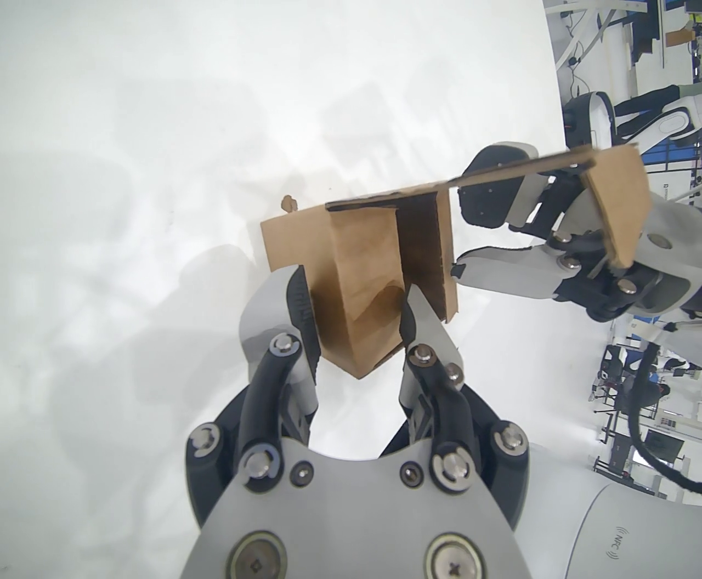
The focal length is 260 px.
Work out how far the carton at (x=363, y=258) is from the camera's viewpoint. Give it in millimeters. 121 millimeters.
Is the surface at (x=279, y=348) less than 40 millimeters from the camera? No.
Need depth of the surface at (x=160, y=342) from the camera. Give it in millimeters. 135 millimeters.
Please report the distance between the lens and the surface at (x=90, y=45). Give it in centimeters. 10.1 centimeters.
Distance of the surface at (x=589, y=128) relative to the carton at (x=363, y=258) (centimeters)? 251.3 centimeters.
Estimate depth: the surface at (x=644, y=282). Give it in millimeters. 104 millimeters.
